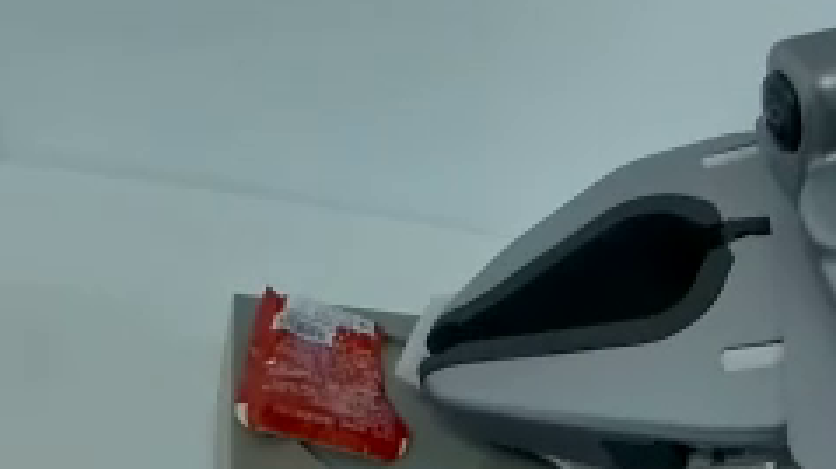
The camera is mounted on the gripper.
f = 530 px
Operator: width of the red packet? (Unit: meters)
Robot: 0.051
